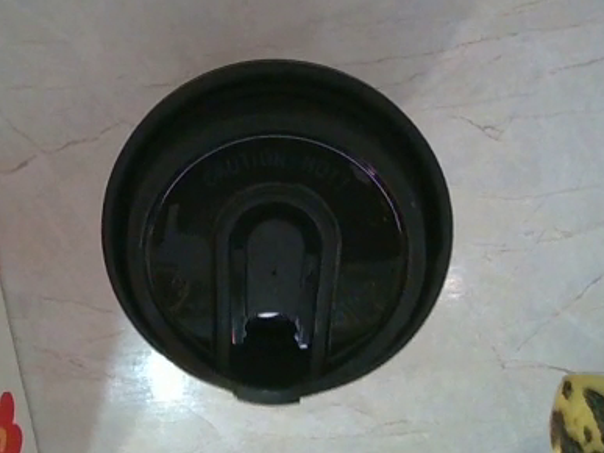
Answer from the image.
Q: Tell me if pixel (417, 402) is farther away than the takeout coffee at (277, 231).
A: yes
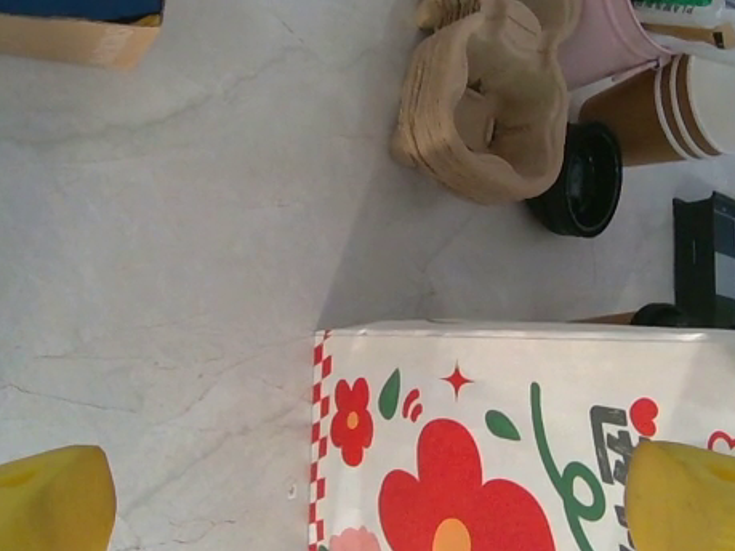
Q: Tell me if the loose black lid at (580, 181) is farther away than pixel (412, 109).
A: yes
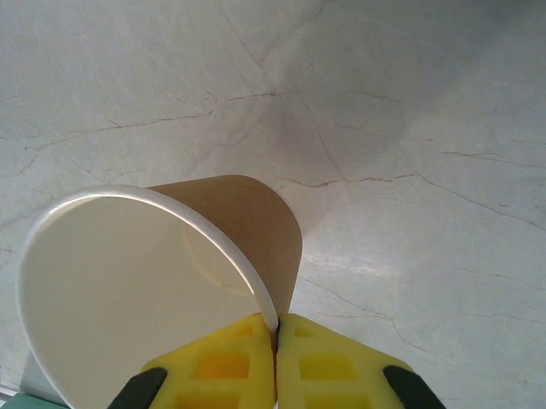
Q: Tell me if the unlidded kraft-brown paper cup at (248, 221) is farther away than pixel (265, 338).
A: yes
